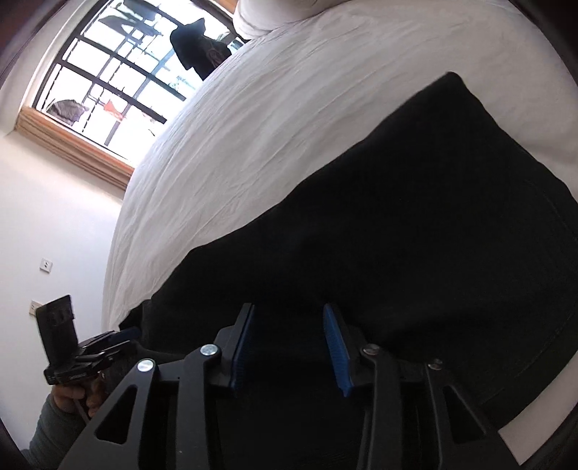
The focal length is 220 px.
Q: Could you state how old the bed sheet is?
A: The age of the bed sheet cannot be determined from the photo.
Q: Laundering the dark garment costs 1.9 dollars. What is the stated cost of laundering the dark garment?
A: 1.9 dollars.
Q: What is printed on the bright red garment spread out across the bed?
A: The garment is black, not red.
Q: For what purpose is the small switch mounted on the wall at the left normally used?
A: Turning lights on or off.
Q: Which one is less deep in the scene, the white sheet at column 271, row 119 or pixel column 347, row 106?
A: Pixel column 347, row 106
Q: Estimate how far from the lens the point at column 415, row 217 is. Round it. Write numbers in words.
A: Eleven centimetres
